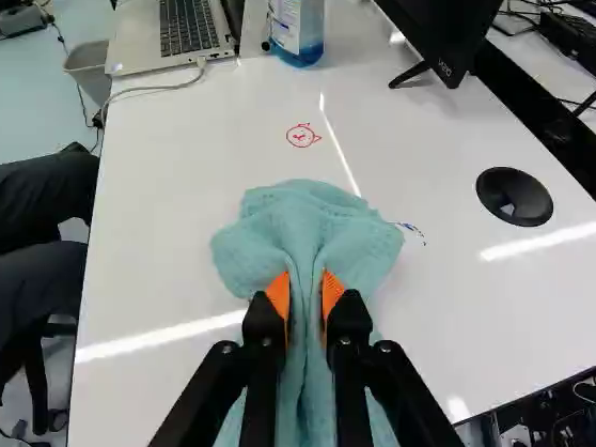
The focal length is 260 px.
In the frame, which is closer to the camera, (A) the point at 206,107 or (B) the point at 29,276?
(A) the point at 206,107

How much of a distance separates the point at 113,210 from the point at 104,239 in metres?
0.039

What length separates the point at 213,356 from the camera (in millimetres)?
116

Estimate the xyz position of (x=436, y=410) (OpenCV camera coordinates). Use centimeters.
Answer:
(5.2, 7.0, 9.0)

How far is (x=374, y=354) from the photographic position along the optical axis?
0.117 metres

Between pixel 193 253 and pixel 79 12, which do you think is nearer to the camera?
pixel 193 253

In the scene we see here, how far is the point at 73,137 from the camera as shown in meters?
1.547

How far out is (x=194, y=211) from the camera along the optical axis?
30.9 cm

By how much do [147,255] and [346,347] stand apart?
0.249 meters

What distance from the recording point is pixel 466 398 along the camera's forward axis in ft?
0.664

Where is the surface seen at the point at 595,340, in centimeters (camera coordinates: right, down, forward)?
(28.3, 11.1, 22.1)

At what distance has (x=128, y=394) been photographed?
211 mm

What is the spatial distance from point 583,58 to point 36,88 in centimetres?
279.5

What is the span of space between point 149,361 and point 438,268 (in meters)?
0.296

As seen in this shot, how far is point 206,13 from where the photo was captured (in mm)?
544

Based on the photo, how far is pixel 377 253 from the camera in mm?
215

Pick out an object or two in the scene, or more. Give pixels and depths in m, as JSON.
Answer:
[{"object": "black round disc", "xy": [515, 197], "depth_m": 0.304}, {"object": "green towel", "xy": [314, 220], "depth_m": 0.222}, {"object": "laptop", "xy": [184, 28], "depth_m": 0.513}, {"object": "bottle", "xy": [296, 17], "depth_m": 0.397}, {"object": "monitor", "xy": [421, 20], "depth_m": 0.380}]

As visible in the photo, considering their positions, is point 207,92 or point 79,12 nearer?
point 207,92
